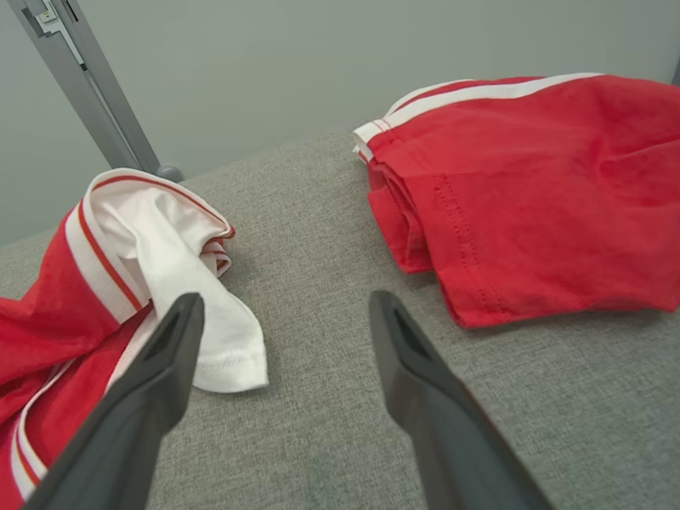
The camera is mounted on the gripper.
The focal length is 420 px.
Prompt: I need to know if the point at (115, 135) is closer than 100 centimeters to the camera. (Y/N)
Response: Y.

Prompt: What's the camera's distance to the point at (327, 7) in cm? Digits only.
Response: 57.7

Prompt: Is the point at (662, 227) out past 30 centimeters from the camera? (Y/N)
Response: N.

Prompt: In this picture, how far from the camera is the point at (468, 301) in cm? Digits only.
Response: 18.0

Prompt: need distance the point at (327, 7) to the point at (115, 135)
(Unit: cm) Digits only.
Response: 35.1

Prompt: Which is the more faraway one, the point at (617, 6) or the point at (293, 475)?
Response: point at (617, 6)

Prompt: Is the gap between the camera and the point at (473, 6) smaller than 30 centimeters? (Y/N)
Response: N.

